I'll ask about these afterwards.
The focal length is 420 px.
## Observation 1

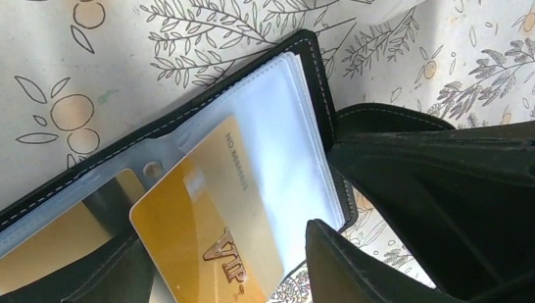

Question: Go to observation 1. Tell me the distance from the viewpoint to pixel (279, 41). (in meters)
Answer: Approximately 0.161 metres.

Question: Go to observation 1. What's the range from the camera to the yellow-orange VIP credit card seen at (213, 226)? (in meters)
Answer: Approximately 0.145 metres.

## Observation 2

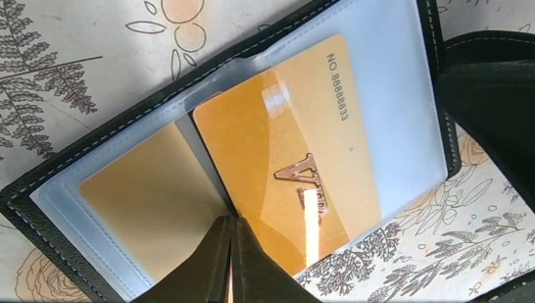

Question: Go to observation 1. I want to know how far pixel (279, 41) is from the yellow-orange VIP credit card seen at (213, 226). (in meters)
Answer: Approximately 0.073 metres.

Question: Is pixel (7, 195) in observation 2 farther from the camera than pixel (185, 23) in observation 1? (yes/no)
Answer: No.

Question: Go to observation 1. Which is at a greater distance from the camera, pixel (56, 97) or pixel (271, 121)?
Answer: Pixel (271, 121).

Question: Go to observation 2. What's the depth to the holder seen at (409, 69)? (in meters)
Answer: Approximately 0.160 metres.

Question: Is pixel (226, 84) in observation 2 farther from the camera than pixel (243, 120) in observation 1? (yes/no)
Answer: No.

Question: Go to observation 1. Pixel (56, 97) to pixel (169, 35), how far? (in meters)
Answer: Approximately 0.040 metres.

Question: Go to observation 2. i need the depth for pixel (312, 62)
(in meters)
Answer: Approximately 0.137 metres.

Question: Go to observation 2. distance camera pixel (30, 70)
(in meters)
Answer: Approximately 0.111 metres.

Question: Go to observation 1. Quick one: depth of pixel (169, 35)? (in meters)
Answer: Approximately 0.135 metres.

